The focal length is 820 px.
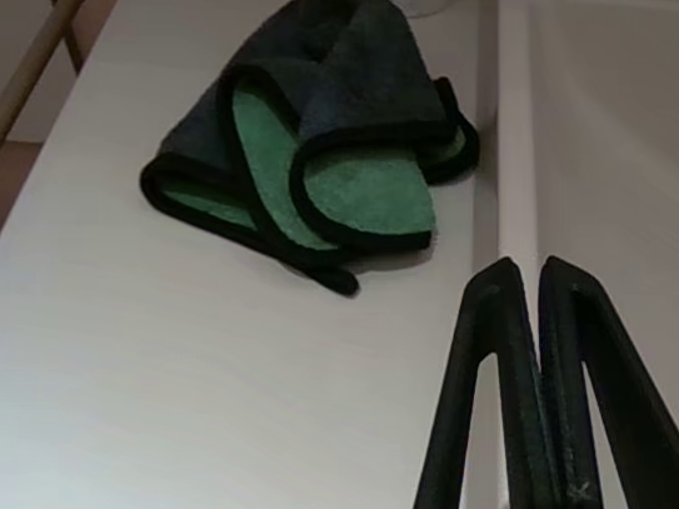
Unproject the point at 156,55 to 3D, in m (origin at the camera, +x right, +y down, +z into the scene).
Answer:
(-0.098, -0.108, 0.476)

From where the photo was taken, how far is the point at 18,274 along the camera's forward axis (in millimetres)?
376

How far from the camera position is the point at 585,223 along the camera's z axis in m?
0.42

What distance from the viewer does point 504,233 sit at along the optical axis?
1.043 feet

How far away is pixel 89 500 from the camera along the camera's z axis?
1.015 feet

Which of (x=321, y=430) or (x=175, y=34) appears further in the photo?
(x=175, y=34)

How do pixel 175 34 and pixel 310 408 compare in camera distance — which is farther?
pixel 175 34

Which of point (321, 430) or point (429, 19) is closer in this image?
point (321, 430)

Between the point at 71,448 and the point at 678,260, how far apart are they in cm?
32.2

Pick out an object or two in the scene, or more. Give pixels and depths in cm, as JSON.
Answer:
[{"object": "towel", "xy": [314, 138], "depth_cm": 37.1}]

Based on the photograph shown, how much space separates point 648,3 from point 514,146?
155 mm

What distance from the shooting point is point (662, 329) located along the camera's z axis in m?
0.40

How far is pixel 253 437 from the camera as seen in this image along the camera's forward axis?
1.066 feet

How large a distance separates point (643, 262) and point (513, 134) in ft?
0.41

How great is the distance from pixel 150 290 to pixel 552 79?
24.4cm

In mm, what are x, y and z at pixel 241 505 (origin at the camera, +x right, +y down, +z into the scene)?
(-36, 95, 306)

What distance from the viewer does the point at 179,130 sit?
39.4 cm

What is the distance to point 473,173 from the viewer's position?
417mm
